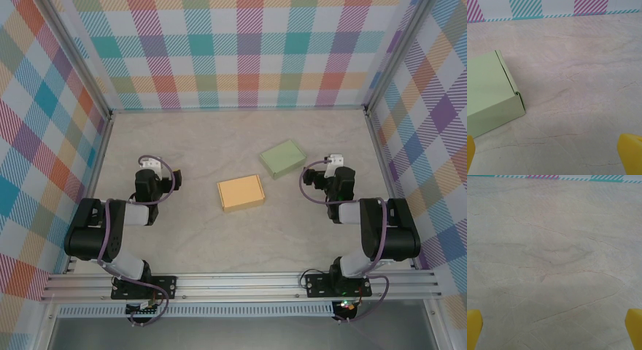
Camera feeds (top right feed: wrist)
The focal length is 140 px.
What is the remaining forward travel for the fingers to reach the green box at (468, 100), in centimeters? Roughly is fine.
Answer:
7
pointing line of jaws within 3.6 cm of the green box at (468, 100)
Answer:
no
